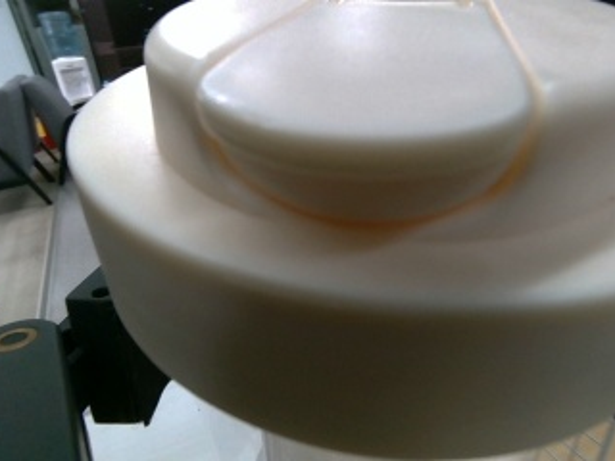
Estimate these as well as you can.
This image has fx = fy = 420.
Can you tell how far the spot at pixel x=27, y=27 is from the camera? (in metres) A rough figure will do.
=> 3.7
Which one is closer to the lens, the spot at pixel x=85, y=331 or the spot at pixel x=41, y=225, in this image?
=> spot at pixel x=85, y=331
From where this photo was taken, how far away is the spot at pixel x=20, y=200? (in metres) A rough figure will do.
=> 2.9
Give me the range from the camera to the spot at pixel x=16, y=225. (in metres) A rough figure will do.
=> 2.6
Find the distance between the spot at pixel x=41, y=225 and the spot at pixel x=85, y=331. (in metres) A rough figure will do.
=> 2.9
Find the depth of the spot at pixel x=4, y=108. (in metres) A rough figure will do.
=> 2.7
